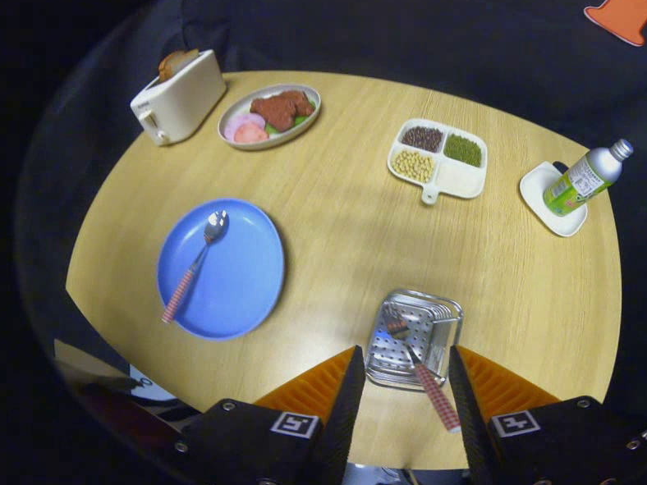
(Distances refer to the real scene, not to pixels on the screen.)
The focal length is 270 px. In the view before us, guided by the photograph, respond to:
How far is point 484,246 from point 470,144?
0.21 meters

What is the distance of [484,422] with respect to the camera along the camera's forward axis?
0.06m

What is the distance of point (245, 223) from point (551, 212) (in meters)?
0.47

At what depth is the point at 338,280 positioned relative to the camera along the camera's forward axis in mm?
335

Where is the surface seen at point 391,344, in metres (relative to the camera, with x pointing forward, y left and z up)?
(0.290, -0.073, -0.138)

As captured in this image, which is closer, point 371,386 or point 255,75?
point 371,386

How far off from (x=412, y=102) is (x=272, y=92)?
295 mm

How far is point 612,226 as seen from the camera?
280mm

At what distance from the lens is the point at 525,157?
14.43 inches

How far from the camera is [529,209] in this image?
327 millimetres

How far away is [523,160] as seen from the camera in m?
0.36

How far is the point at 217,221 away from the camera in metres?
0.38

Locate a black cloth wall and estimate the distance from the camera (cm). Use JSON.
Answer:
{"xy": [450, 43], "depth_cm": 37.1}

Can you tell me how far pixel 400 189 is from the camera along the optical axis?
0.37 metres

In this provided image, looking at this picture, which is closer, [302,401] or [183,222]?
[302,401]

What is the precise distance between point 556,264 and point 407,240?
238 mm

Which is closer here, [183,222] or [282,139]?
[183,222]

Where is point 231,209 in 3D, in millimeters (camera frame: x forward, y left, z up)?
(380, 139, 53)
